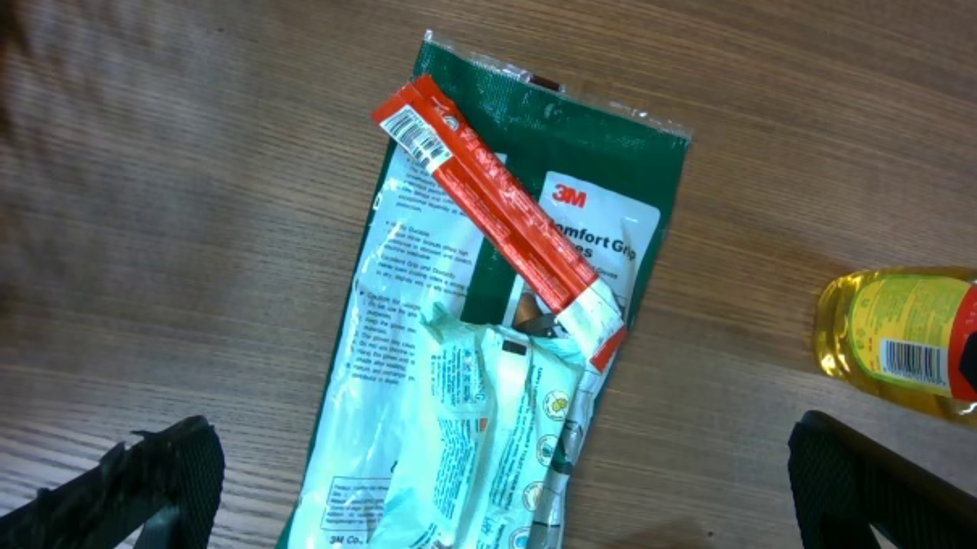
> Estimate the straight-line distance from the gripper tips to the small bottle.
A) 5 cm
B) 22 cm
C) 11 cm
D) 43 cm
B
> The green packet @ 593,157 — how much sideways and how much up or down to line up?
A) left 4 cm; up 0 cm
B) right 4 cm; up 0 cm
B
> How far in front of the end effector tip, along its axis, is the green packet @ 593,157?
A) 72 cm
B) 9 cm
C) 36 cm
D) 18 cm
D
